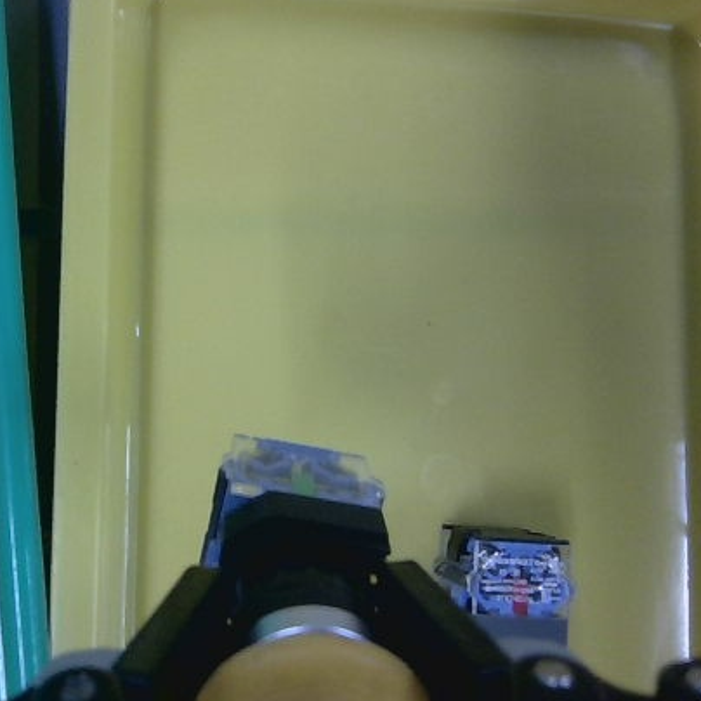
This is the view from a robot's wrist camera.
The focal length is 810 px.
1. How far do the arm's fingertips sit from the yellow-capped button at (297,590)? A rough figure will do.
Close to 2 cm.
